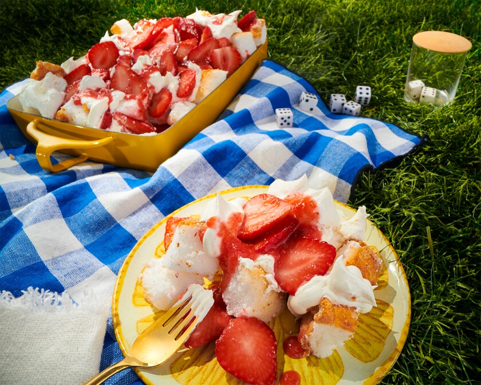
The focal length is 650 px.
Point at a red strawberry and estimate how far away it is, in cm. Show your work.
Location: (302, 262)
Endpoints: (275, 279), (329, 244)
Size in pixels = √((329 − 275)² + (279 − 244)²) = 64 px
Actual size ≈ 5.1 cm
Distance = focal length × actual size ÷ size in pixels = 650 × 5.1 ÷ 64 = 51.8 cm
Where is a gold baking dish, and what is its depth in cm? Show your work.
Location: (128, 142)
Endpoints: (36, 151), (265, 57)
Size in pixels = √((265 − 36)² + (151 − 57)²) = 248 px
Actual size ≈ 26.8 cm
Distance = focal length × actual size ÷ size in pixels = 650 × 26.8 ÷ 248 = 70.2 cm
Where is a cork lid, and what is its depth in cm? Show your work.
Location: (442, 42)
Endpoints: (412, 38), (472, 46)
Size in pixels = √((472 − 412)² + (46 − 38)²) = 61 px
Actual size ≈ 7.3 cm
Distance = focal length × actual size ÷ size in pixels = 650 × 7.3 ÷ 61 = 77.8 cm
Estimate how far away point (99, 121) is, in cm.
69.3
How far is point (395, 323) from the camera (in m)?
0.513
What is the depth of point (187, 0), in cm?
104.8
